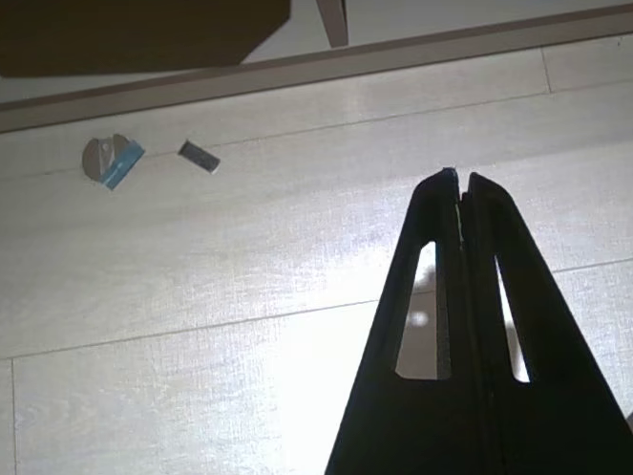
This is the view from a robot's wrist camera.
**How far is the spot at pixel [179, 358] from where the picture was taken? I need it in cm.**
67.9 cm

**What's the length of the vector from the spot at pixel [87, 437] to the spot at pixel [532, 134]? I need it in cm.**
56.6 cm

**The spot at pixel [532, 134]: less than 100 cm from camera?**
Yes

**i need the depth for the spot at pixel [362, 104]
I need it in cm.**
69.2 cm

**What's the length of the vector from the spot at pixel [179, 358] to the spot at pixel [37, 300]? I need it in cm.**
17.0 cm

